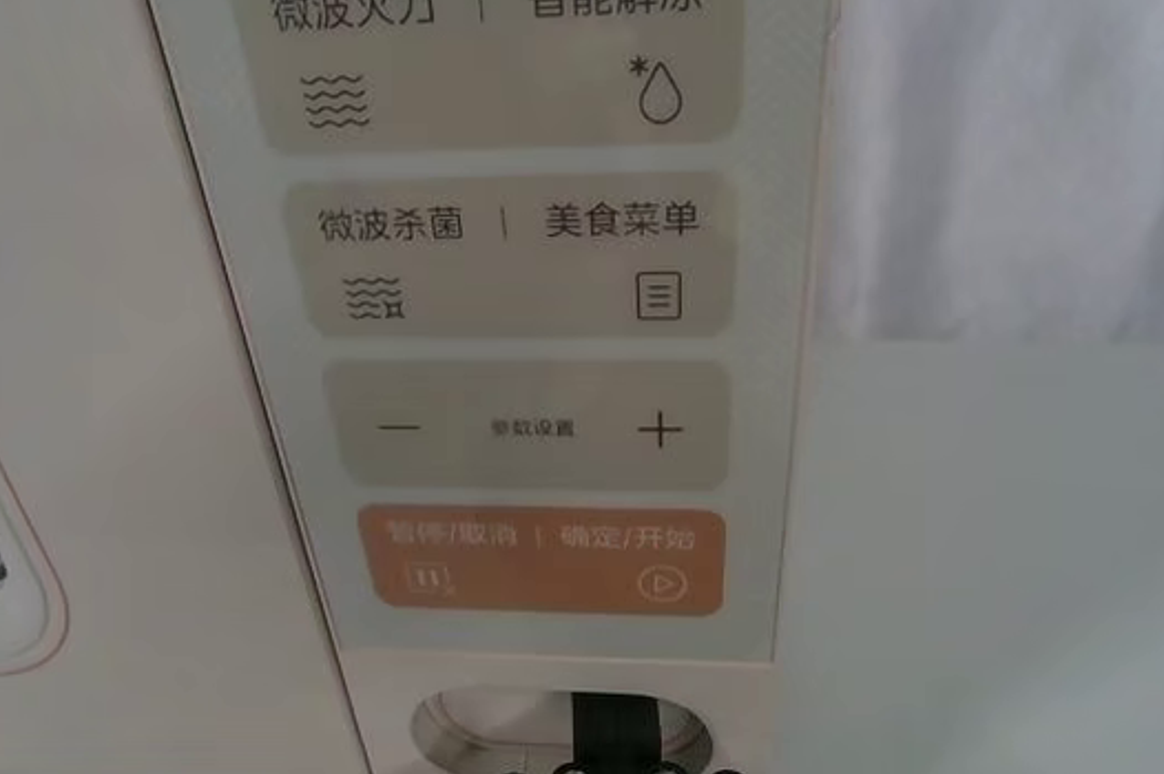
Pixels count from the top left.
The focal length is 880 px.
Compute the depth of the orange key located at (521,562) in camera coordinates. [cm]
14.0 cm
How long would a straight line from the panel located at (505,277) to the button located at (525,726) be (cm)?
10.1 cm
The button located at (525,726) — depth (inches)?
6.8 in
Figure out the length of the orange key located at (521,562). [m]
0.058 m
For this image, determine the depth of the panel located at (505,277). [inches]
4.5 in
